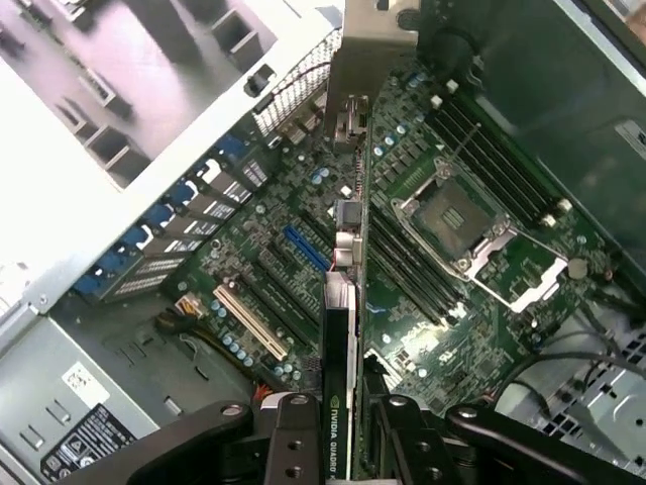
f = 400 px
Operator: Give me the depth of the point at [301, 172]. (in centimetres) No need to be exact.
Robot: Approx. 36 cm
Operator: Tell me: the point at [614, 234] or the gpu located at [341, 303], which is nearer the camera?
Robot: The gpu located at [341, 303]
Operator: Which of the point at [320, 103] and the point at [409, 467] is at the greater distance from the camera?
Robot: The point at [320, 103]
